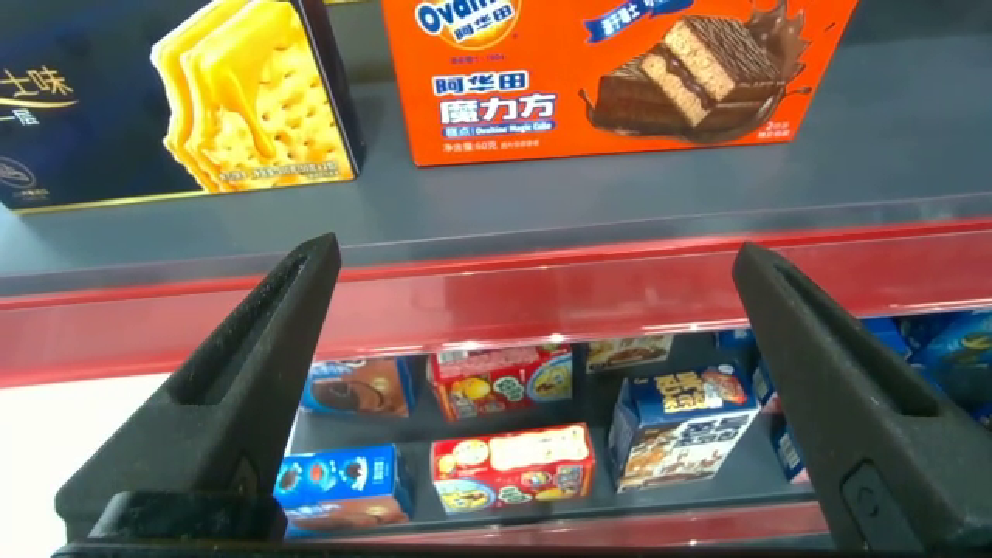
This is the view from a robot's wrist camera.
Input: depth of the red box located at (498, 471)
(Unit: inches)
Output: 17.2
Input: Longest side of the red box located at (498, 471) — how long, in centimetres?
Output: 13.9
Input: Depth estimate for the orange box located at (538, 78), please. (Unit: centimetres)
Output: 20.0
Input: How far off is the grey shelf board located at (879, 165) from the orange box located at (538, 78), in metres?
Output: 0.151
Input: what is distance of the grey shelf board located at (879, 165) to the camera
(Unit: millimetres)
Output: 217
